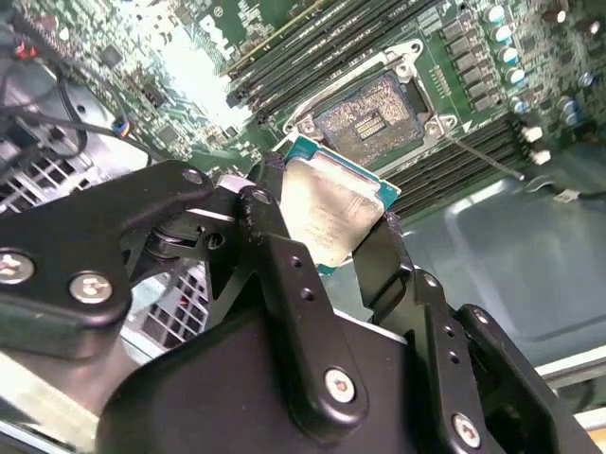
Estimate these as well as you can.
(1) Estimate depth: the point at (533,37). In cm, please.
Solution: approx. 22.2cm
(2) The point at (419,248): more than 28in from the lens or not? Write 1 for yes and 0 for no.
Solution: 0
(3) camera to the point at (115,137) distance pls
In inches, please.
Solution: approx. 10.1in
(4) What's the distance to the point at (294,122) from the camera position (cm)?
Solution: approx. 25.7cm
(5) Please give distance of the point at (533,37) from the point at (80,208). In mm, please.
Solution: approx. 260mm
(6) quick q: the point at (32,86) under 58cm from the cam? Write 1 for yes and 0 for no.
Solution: 1
